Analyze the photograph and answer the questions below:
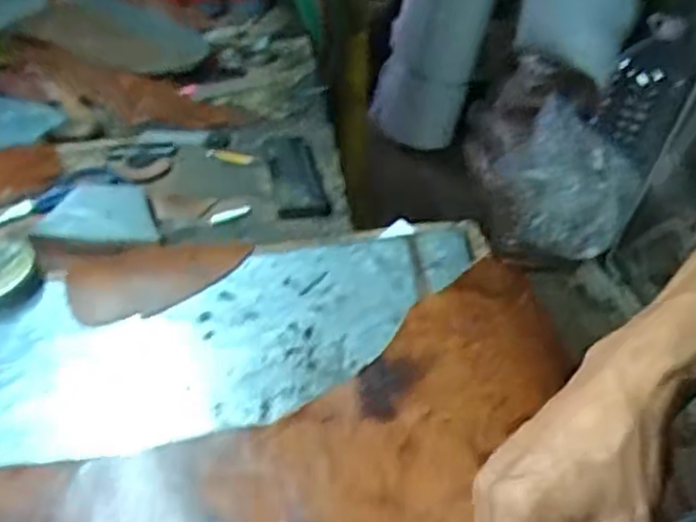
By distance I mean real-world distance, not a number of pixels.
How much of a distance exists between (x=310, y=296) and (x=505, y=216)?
1308mm

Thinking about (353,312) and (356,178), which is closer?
(353,312)

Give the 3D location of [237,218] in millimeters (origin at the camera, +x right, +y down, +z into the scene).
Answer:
(-114, -44, 704)

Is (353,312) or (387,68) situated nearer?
(353,312)

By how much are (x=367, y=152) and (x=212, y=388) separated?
1.448 metres

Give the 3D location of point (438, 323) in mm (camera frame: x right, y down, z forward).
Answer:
(71, 49, 535)

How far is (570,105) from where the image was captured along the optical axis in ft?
5.832

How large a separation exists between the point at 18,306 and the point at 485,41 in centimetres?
189.2

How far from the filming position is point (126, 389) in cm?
53.3

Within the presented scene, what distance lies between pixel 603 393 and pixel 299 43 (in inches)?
34.08

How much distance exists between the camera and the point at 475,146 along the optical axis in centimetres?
207.1

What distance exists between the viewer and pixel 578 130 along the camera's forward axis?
174.7 centimetres

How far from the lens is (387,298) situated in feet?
1.895

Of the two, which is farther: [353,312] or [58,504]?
[353,312]

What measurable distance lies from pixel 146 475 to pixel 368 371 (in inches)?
6.81

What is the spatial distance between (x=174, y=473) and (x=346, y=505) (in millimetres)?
122

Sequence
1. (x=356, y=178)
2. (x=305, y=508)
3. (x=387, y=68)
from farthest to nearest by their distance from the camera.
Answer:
(x=387, y=68) > (x=356, y=178) > (x=305, y=508)

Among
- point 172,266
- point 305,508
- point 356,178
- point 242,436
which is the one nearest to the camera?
point 305,508

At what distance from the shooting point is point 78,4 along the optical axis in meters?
1.080

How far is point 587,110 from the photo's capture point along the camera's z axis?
1752 mm

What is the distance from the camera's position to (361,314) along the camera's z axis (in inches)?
22.30

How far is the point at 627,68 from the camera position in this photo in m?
1.694

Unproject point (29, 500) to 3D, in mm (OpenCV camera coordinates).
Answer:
(-215, 162, 462)
